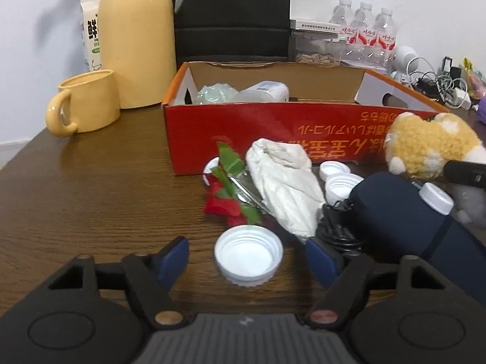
**Question:** If the yellow jug located at 137,28 were packed so it is in the same image column as the plush toy located at 427,147, would that mean pushing it left? Answer in JSON.
**Answer:** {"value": "no"}

**Question:** Counting sideways only, which of the plush toy located at 427,147 or the red artificial flower located at 230,194 sits farther from the right side of the frame? Answer in JSON.
**Answer:** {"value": "the red artificial flower"}

**Question:** If the red artificial flower located at 230,194 and the yellow jug located at 137,28 swapped places, on which side of the yellow jug located at 137,28 would the red artificial flower located at 230,194 then be in the image, right or left? Answer in JSON.
**Answer:** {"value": "left"}

